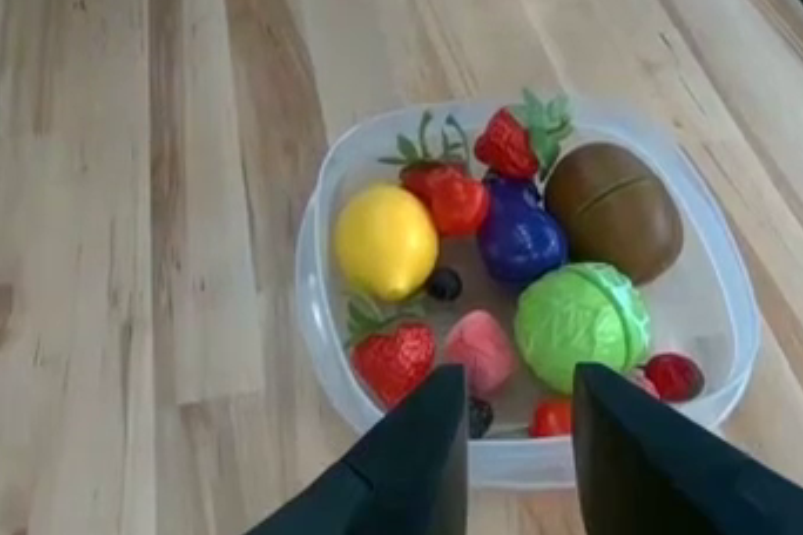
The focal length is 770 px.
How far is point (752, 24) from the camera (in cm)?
48.4
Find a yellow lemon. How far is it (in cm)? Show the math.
Pixel: (383, 228)
Edge pixels: (347, 204), (423, 280)
Size in the image = sqrt((423 - 347)**2 + (280 - 204)**2) = 107 px
Real size ~ 4.5 cm
Depth = focal length * real size / size in the image = 770 * 4.5 / 107 = 32.4 cm
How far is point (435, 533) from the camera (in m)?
0.07
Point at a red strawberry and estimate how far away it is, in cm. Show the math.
Pixel: (503, 146)
Edge pixels: (487, 129), (534, 175)
Size in the image = sqrt((534 - 487)**2 + (175 - 129)**2) = 66 px
Real size ~ 2.9 cm
Depth = focal length * real size / size in the image = 770 * 2.9 / 66 = 33.8 cm
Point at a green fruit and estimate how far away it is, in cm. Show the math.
Pixel: (581, 310)
Edge pixels: (521, 348), (641, 301)
Size in the image = sqrt((641 - 521)**2 + (348 - 301)**2) = 129 px
Real size ~ 5.0 cm
Depth = focal length * real size / size in the image = 770 * 5.0 / 129 = 29.8 cm
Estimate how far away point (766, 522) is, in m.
0.06
